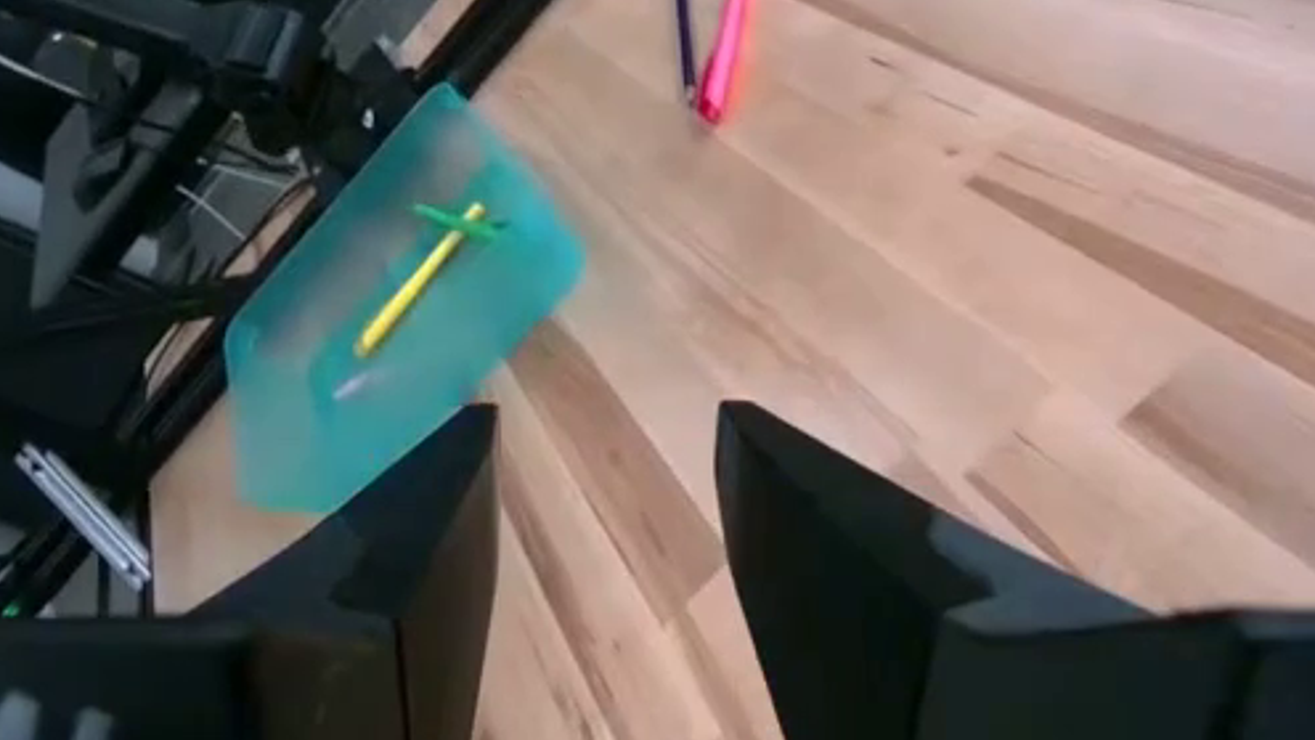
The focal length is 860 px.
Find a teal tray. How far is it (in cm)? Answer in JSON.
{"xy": [338, 409], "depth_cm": 61.2}
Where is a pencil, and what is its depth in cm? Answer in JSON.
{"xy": [406, 293], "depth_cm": 60.8}
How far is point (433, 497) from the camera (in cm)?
7.6
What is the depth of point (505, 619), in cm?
42.4
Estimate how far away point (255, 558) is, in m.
0.601
